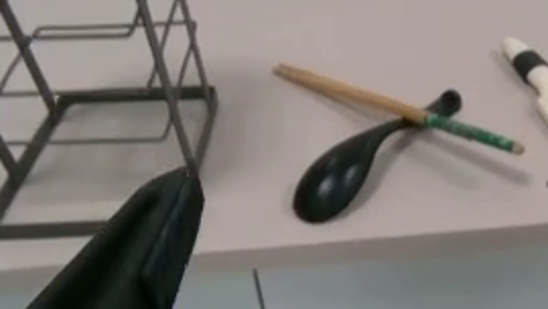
Length of the straight line joining the spoon @ [354, 165] and the spot at pixel [74, 23] (cm)? Leave out the unit. 38.3
What's the camera depth reading for the spoon @ [354, 165] (cm)? Leave out the unit. 41.3
The spot at pixel [61, 173]: more than 61 cm from the lens or not? Reply YES or NO. NO.
What's the as-the-crow-flies distance from the spot at pixel [323, 210] to the spot at pixel [268, 224] (cm)? Leave out the unit. 3.5
For this image, determine the depth of the spot at pixel [435, 90]. Answer in cm. Leave out the unit. 52.0
How long would a straight line from the spot at pixel [394, 108] to the spot at pixel [61, 173] be (cm)? Leave out the unit. 22.9
